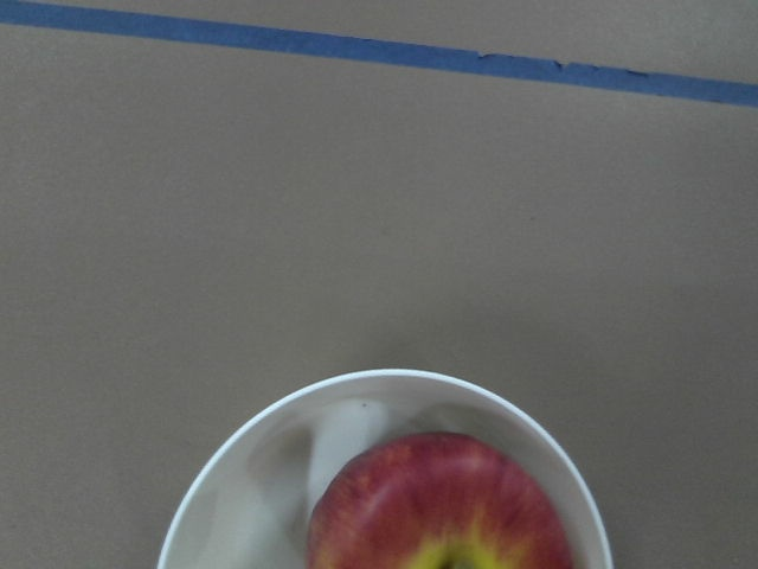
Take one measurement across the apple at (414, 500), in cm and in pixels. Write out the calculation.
True size ~ 6.7 cm
Opposite edges: (319, 500), (548, 500)
Apparent size = 548 - 319 = 229 px
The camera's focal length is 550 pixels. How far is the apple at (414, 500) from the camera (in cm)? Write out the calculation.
Distance from the camera = focal length * true size / apparent size = 550 * 6.7 / 229 = 16.1 cm
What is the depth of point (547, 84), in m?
0.219
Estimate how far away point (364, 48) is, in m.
0.215
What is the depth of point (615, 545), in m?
0.195
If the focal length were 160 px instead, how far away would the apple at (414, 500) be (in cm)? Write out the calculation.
Distance from the camera = focal length * true size / apparent size = 160 * 6.7 / 229 = 4.7 cm
